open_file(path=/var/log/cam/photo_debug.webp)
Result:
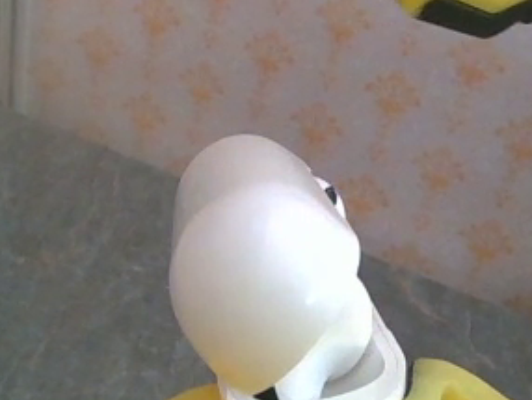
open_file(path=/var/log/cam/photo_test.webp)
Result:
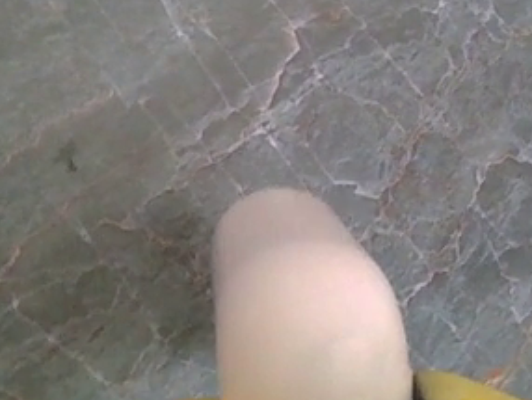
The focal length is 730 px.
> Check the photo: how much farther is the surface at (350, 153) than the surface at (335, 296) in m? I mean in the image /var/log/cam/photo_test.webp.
0.082 m.
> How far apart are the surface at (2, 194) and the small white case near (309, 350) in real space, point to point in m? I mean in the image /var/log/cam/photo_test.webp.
0.075 m.
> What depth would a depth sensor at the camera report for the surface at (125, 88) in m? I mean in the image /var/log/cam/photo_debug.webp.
0.880 m.
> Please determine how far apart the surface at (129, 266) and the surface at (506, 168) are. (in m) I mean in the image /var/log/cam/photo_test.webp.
0.097 m.
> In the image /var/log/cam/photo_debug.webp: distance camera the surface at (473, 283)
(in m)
0.802 m.
